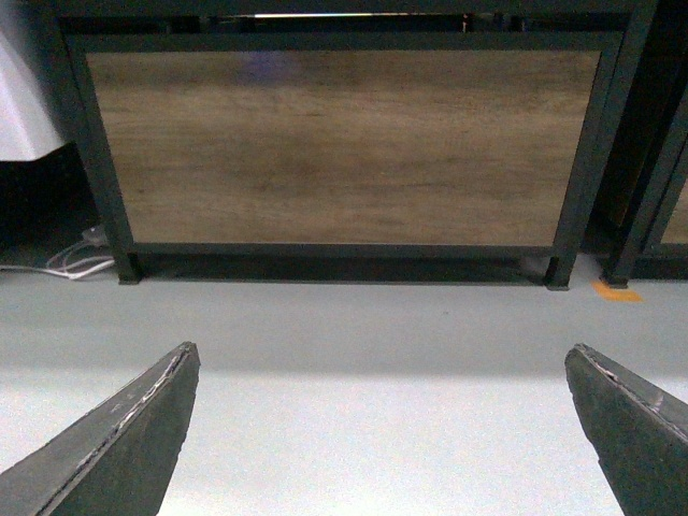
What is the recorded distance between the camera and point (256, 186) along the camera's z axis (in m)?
0.90

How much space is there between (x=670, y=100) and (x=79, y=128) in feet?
3.86

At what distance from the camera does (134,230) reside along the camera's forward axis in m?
0.97

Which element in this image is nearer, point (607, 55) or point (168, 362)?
point (168, 362)

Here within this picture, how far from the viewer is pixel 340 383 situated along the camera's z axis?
2.578 ft

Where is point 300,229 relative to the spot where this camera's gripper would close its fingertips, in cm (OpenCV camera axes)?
(-10.4, -9.7, 84.9)

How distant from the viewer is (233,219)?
0.94 meters

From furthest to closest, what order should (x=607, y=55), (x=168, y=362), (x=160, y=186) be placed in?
(x=160, y=186)
(x=607, y=55)
(x=168, y=362)

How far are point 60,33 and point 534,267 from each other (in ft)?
3.73

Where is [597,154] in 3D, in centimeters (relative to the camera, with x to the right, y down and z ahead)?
(50.3, -21.7, 84.3)

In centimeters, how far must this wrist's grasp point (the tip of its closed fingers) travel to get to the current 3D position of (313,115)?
78.0

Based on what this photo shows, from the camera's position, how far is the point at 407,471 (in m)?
0.64

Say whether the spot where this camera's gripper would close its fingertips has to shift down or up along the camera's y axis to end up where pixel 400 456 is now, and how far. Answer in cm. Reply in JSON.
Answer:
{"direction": "down", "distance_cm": 27.5}

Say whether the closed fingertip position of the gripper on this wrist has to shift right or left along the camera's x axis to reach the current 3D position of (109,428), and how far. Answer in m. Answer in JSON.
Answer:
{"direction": "left", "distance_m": 0.047}

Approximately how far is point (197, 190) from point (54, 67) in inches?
13.17

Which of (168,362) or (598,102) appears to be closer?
(168,362)

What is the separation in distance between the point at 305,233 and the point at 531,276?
0.57 m

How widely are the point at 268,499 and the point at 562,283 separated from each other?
0.80 metres

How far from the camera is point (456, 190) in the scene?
2.913 feet

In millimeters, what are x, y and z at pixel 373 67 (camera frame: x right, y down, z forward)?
(54, -354, 769)

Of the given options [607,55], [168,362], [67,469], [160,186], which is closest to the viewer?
[67,469]

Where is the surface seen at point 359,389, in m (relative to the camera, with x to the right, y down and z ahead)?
(0.028, 0.228, 0.773)

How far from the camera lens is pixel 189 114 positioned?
823mm

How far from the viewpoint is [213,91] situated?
2.625ft

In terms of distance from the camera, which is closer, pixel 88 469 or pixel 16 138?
pixel 88 469

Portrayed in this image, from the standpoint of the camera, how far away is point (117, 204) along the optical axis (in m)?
0.93

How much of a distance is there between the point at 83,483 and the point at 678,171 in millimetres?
1128
